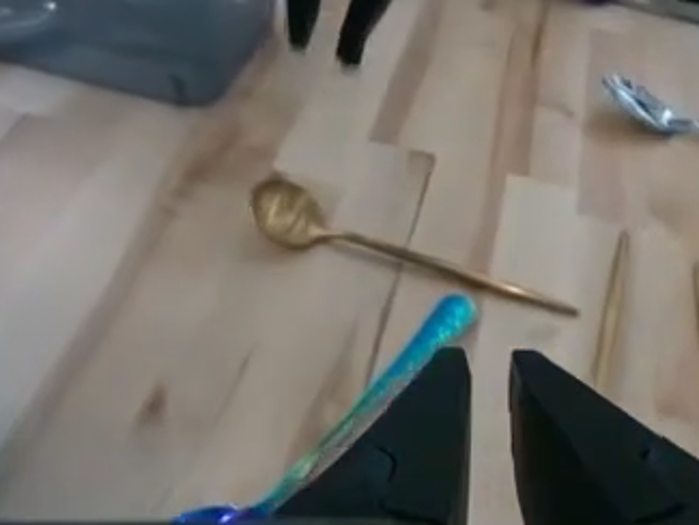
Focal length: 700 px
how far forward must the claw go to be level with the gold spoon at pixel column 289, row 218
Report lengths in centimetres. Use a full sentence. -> In the pointing direction, the distance still to close between the jaws and the gold spoon at pixel column 289, row 218 is 24.5 cm.
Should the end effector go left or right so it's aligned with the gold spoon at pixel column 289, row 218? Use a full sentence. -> Aligning the TCP with the gold spoon at pixel column 289, row 218 requires a shift to the left.
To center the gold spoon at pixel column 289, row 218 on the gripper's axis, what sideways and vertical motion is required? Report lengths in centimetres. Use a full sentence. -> The alignment correction needed for the gold spoon at pixel column 289, row 218 in the end effector's frame is 8.2 cm left and 4.8 cm down.
